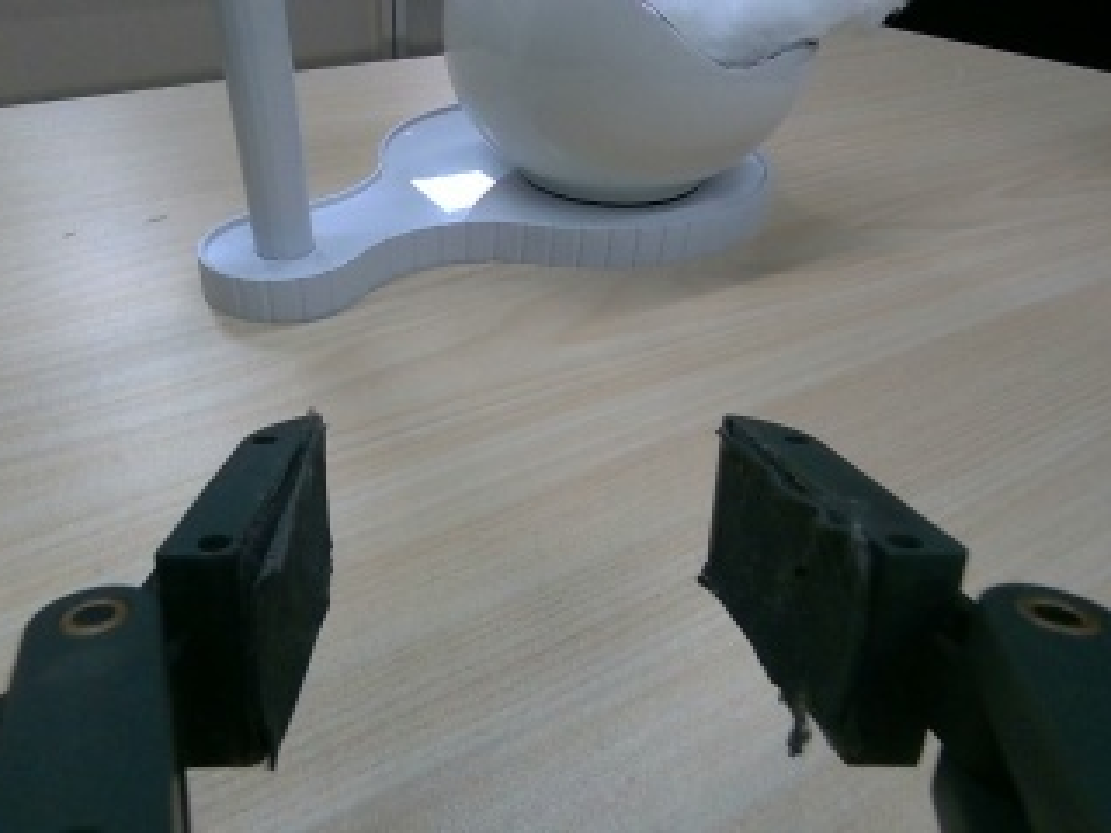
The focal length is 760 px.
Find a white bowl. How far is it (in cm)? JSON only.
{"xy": [602, 105], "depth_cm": 23.6}
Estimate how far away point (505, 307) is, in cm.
24.9
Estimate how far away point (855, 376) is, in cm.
22.0
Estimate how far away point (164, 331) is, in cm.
23.3
